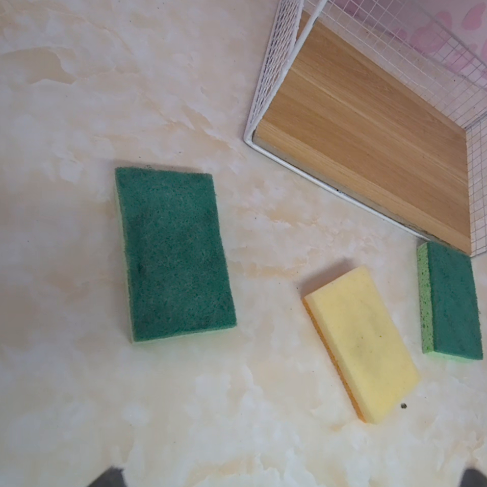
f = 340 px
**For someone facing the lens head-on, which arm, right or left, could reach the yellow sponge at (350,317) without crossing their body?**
left

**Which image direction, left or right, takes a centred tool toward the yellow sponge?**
right

